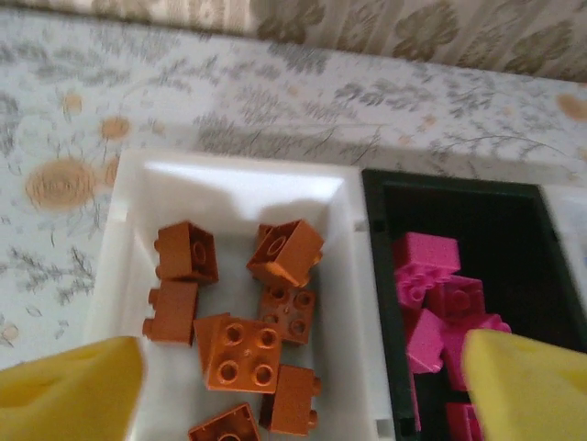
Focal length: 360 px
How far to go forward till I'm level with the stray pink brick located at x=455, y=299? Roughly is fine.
It's 121 mm.
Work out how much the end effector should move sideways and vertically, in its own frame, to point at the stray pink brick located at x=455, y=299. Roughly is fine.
The sideways and vertical offset from the gripper's axis to the stray pink brick located at x=455, y=299 is 103 mm to the right and 78 mm down.
